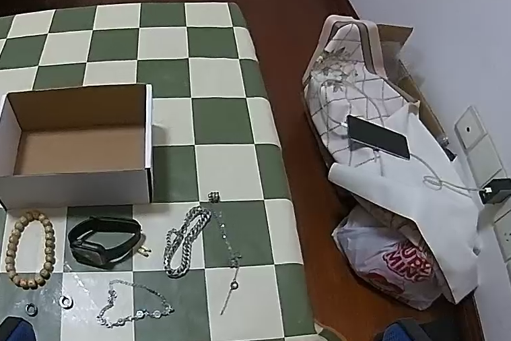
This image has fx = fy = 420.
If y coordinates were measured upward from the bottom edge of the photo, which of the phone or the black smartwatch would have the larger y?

The phone.

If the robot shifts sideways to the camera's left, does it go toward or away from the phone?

Away from.

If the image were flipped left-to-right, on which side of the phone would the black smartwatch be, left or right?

Right.

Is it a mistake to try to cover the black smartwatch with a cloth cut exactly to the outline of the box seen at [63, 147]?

No.

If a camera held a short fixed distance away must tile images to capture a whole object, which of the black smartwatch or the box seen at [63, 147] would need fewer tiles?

The black smartwatch.

